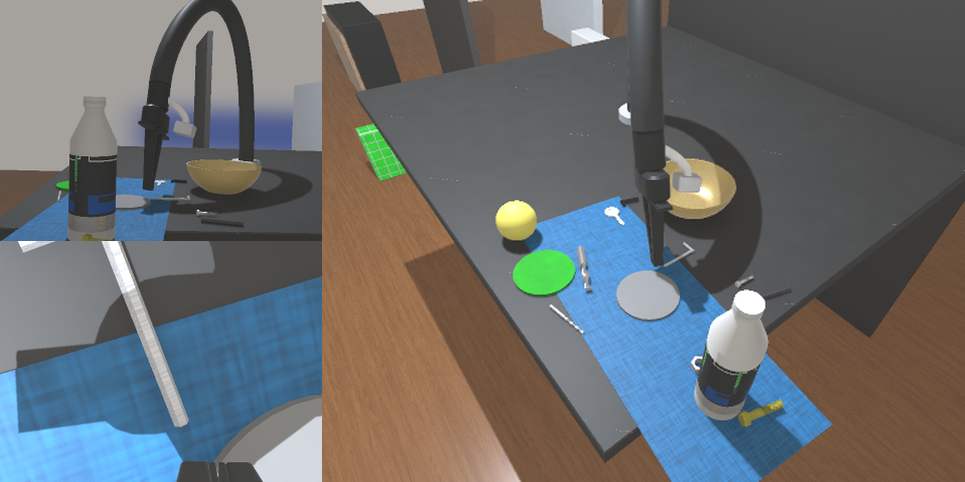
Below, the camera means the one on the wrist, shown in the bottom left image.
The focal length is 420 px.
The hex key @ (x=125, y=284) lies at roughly 11.5 cm from the camera.
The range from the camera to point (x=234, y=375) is 13.2 cm.
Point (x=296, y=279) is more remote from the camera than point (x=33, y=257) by 2.1 cm.
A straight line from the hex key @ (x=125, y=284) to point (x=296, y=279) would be 5.6 cm long.
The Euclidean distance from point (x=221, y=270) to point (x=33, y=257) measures 5.4 cm.
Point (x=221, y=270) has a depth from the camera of 12.7 cm.
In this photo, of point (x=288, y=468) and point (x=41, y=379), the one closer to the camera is point (x=41, y=379).
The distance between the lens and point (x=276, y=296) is 13.2 cm.
